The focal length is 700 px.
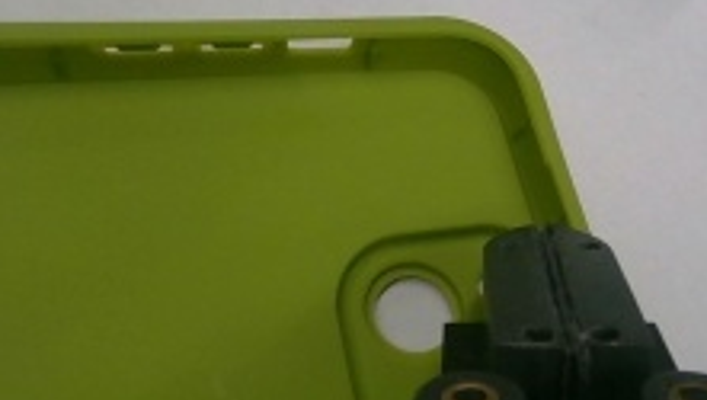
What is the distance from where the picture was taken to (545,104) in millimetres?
124

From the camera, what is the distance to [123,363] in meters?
0.099

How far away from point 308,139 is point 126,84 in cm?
2.9

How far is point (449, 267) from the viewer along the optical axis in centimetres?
10.7

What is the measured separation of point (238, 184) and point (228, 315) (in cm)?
2.1

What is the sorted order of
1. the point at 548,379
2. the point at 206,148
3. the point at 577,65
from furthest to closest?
the point at 577,65 > the point at 206,148 > the point at 548,379

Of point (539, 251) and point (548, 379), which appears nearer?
point (548, 379)

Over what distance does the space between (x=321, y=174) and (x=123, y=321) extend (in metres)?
0.037

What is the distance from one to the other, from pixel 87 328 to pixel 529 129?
7.6cm

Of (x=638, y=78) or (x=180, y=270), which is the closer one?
(x=180, y=270)

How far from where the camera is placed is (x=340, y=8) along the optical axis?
136 millimetres

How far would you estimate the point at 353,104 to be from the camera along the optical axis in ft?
0.405

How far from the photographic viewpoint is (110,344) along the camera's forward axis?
0.100 meters

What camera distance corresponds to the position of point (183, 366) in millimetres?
99

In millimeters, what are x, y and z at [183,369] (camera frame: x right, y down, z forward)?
(-23, 23, 99)

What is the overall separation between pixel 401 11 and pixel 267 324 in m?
0.068

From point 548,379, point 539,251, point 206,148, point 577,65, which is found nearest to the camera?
point 548,379

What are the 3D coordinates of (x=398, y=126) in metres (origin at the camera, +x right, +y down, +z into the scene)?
(0.008, -0.013, 0.123)

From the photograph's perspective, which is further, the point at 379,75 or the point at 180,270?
the point at 379,75

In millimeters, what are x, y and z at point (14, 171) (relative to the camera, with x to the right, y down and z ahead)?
(-48, -4, 109)

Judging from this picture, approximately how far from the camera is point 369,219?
114 millimetres

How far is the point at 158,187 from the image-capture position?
11.1 cm

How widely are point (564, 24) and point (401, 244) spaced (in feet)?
0.215
